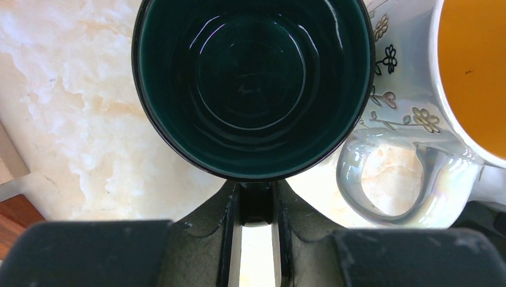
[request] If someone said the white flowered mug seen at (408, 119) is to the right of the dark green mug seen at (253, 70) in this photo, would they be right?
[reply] yes
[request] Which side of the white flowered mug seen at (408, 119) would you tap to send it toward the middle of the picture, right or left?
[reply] right
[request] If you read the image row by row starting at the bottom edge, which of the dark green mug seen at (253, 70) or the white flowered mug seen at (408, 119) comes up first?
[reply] the white flowered mug
